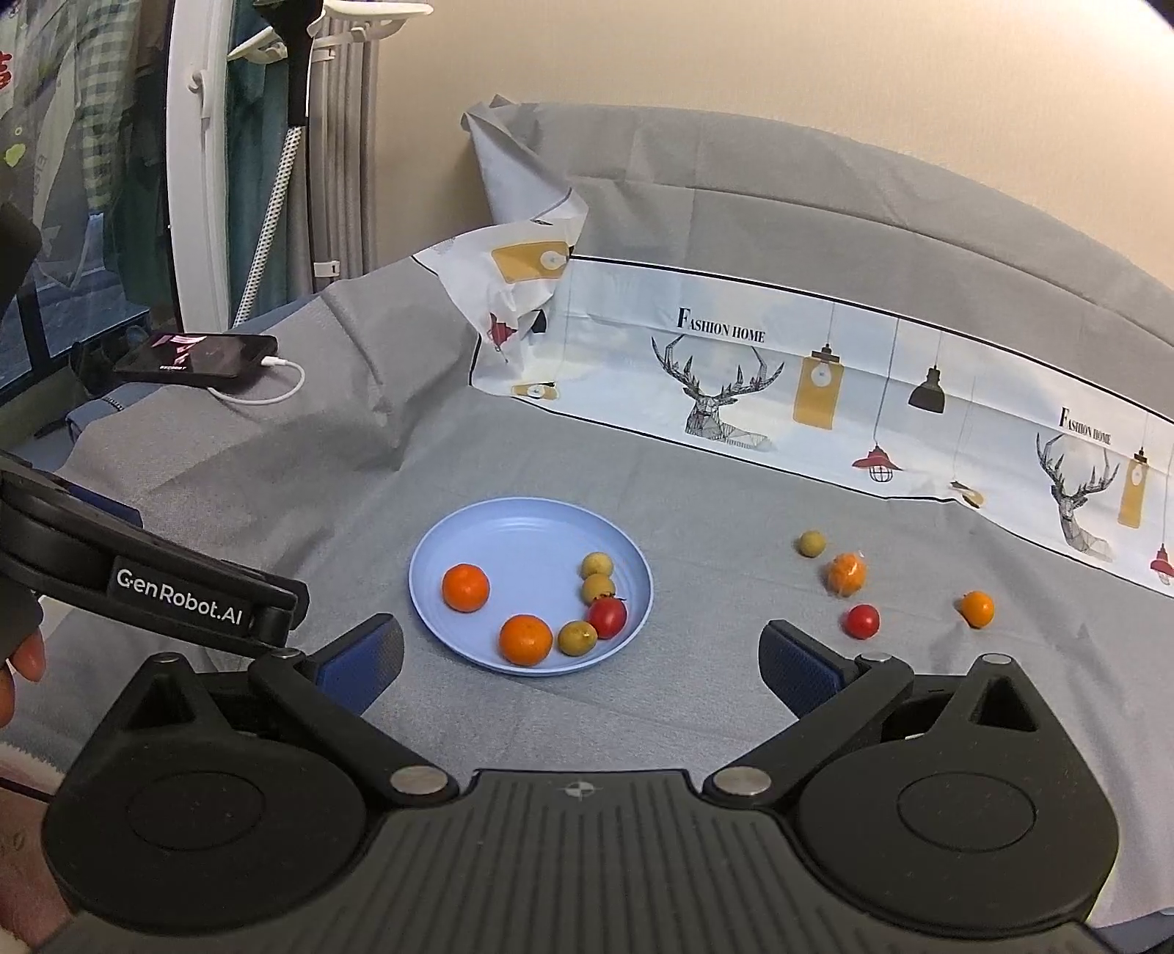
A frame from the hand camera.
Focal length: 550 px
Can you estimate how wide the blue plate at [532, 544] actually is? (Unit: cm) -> 19.5
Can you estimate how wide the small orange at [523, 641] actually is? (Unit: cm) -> 3.8
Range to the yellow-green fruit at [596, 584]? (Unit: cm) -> 43.6
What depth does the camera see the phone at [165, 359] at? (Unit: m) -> 0.367
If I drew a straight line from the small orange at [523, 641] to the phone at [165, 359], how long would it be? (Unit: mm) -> 391
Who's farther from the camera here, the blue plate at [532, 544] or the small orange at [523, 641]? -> blue plate
